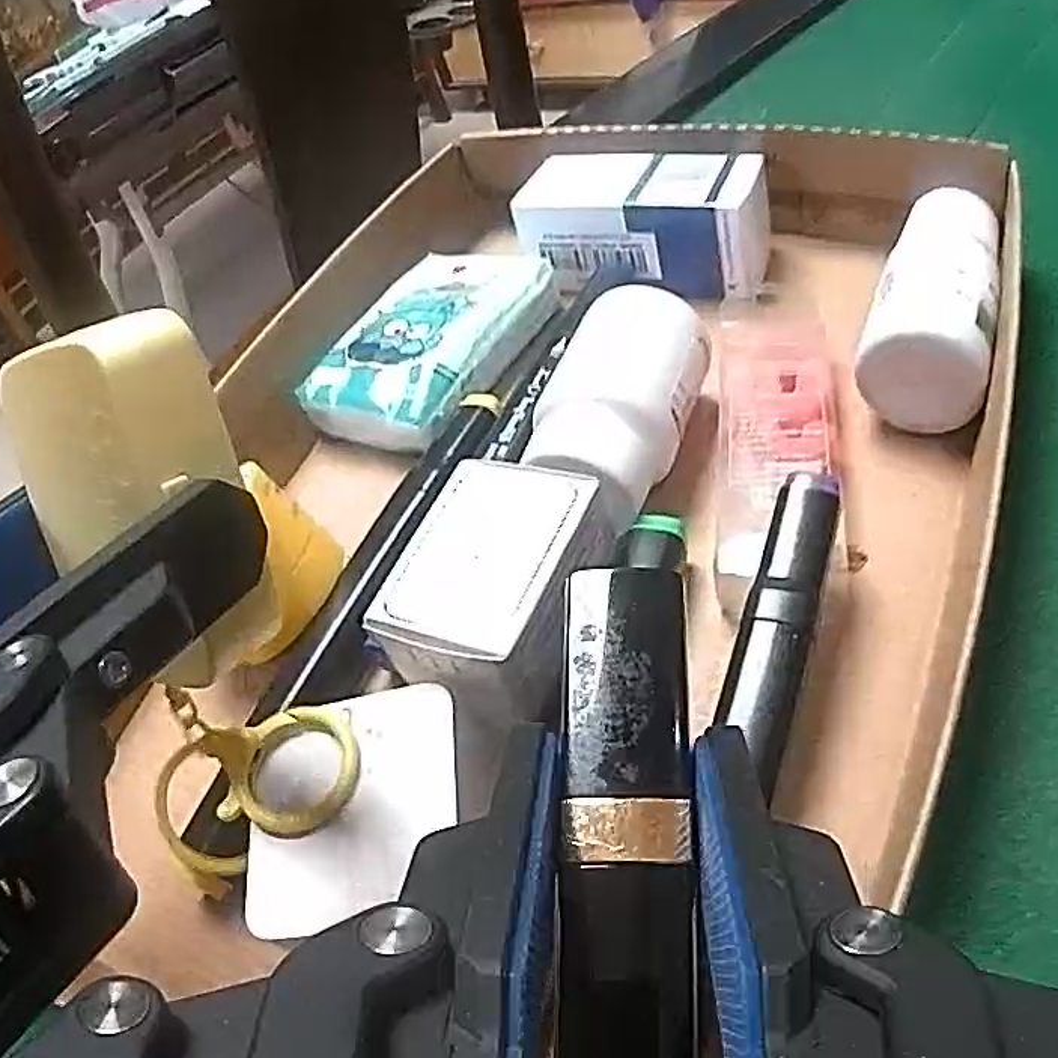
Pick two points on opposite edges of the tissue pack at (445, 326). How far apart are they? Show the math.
Real size ≈ 8.1 cm
Edges: (338, 440), (518, 250)
Size in the image = √((518 − 338)² + (440 − 250)²) = 262 px
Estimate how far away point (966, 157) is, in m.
0.253
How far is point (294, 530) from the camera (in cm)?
20.6
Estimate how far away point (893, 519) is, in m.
0.211
